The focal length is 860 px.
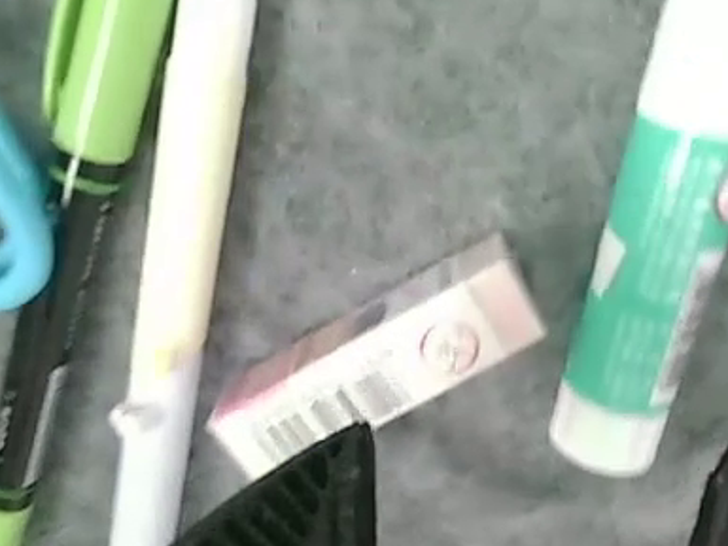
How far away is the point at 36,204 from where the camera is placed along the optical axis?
0.489 ft

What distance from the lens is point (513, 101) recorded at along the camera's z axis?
0.148m

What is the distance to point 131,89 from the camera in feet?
0.467

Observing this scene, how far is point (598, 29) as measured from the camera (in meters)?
0.143

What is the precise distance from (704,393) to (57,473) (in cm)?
13.2

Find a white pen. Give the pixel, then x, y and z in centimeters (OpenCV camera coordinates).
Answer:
[182, 263], at (-3.1, -0.2, 15.2)

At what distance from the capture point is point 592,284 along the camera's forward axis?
6.05 inches

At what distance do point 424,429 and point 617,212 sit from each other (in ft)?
0.193

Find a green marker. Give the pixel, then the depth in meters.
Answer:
[69, 208], 0.152 meters

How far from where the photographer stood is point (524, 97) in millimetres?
148

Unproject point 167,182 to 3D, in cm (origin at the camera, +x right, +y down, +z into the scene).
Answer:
(-3.3, -1.5, 14.8)

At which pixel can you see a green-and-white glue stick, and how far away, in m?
(676, 223), 0.139 m

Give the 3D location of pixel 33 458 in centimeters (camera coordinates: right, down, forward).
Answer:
(-6.5, 3.7, 17.3)

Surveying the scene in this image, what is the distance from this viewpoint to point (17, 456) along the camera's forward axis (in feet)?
0.563

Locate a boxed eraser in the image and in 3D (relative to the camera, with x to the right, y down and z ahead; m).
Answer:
(381, 358), at (0.003, 0.015, 0.153)

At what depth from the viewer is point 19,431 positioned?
0.557ft
